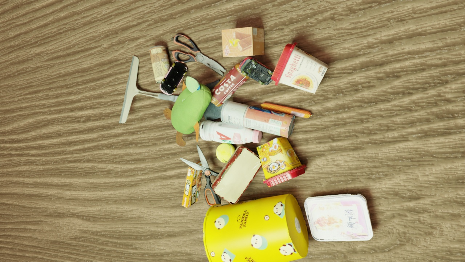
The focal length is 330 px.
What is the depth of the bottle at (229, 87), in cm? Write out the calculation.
Edges: (241, 72), (211, 102)
Real size ≈ 13.0 cm
Apparent size = sqrt((241 - 211)^2 + (102 - 72)^2) = 42 px
Depth = focal length * real size / apparent size = 330 * 13.0 / 42 = 102.1 cm
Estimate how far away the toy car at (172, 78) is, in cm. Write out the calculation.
Edges: (183, 62), (163, 93)
Real size ≈ 11.8 cm
Apparent size = sqrt((183 - 163)^2 + (93 - 62)^2) = 37 px
Depth = focal length * real size / apparent size = 330 * 11.8 / 37 = 105.2 cm
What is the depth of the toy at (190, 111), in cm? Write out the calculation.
Edges: (197, 80), (176, 143)
Real size ≈ 20.8 cm
Apparent size = sqrt((197 - 176)^2 + (143 - 80)^2) = 66 px
Depth = focal length * real size / apparent size = 330 * 20.8 / 66 = 104.0 cm
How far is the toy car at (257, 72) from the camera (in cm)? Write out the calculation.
Edges: (241, 61), (271, 81)
Real size ≈ 10.2 cm
Apparent size = sqrt((271 - 241)^2 + (81 - 61)^2) = 36 px
Depth = focal length * real size / apparent size = 330 * 10.2 / 36 = 93.5 cm
